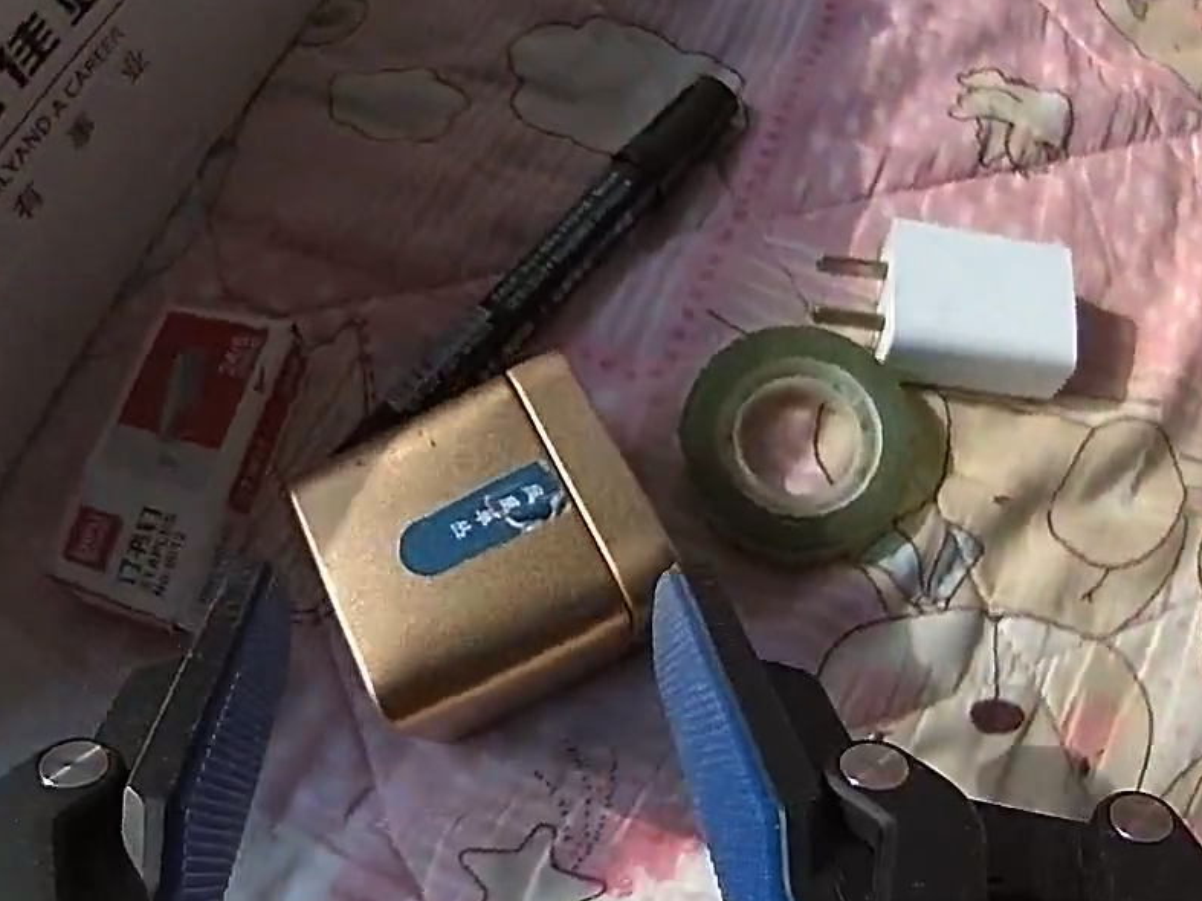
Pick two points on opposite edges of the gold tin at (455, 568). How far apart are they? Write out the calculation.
Actual size ≈ 5.1 cm
Opposite edges: (342, 628), (634, 476)
Size in the image = √((634 - 342)² + (628 - 476)²) = 329 px
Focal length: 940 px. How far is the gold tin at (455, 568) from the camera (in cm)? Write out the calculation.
Distance = focal length · actual size / size in the image = 940 · 5.1 / 329 = 14.6 cm
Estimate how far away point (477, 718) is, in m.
0.158
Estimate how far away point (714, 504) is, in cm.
17.8
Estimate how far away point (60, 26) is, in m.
0.187
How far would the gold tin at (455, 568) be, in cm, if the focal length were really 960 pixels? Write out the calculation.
Distance = focal length · actual size / size in the image = 960 · 5.1 / 329 = 14.9 cm
